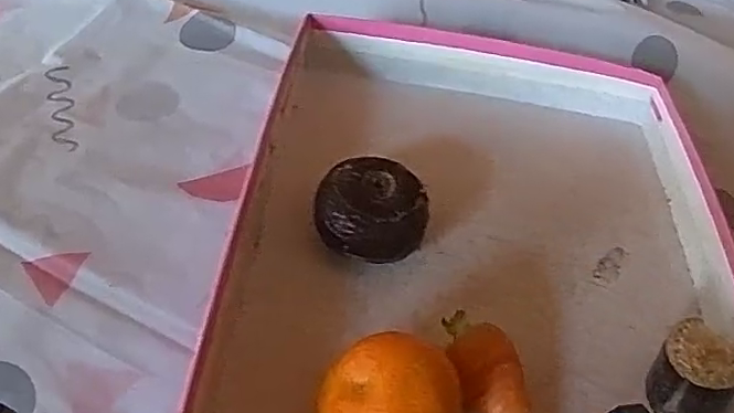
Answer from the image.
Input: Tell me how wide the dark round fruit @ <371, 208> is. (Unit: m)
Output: 0.042m
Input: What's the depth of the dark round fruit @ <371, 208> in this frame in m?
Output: 0.239m
